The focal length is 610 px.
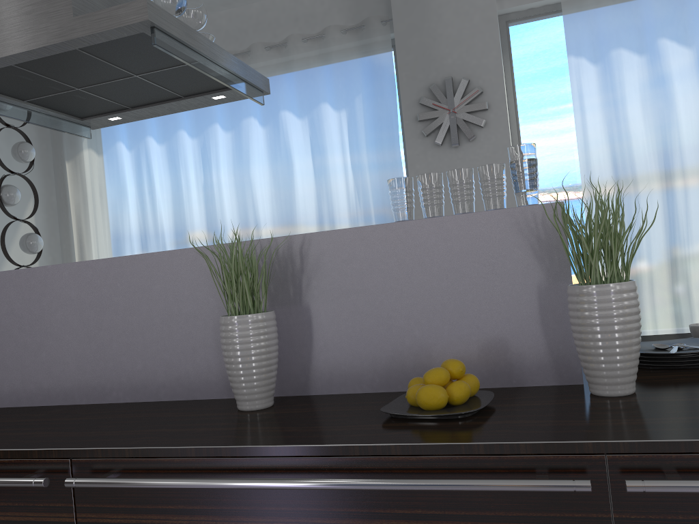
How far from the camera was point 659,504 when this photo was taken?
0.99 metres

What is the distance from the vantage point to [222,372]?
1.75m

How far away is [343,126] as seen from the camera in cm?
470

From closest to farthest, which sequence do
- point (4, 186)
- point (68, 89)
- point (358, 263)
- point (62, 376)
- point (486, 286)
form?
1. point (486, 286)
2. point (358, 263)
3. point (62, 376)
4. point (68, 89)
5. point (4, 186)

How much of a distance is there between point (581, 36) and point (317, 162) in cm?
210

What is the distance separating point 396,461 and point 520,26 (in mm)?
4188

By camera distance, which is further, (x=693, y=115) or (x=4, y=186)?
(x=4, y=186)

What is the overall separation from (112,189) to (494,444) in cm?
498

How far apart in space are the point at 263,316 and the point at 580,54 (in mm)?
3619

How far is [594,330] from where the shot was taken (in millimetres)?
1299

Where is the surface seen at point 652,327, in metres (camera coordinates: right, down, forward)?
(2.06, 0.45, 4.11)

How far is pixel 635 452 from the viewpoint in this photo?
999 millimetres

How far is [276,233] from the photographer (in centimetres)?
486

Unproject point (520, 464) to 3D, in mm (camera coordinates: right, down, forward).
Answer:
(298, 354, 1054)

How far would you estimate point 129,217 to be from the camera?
5.35 m

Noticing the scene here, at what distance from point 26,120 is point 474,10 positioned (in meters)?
3.11

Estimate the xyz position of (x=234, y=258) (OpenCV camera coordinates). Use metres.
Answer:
(-0.31, -0.01, 1.61)

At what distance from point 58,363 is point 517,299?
1.42 m

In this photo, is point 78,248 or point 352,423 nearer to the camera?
point 352,423

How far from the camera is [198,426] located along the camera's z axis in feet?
4.67

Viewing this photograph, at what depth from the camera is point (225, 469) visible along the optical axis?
4.01 feet

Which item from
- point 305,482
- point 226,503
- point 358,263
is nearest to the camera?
point 305,482

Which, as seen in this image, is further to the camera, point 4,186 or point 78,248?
point 78,248
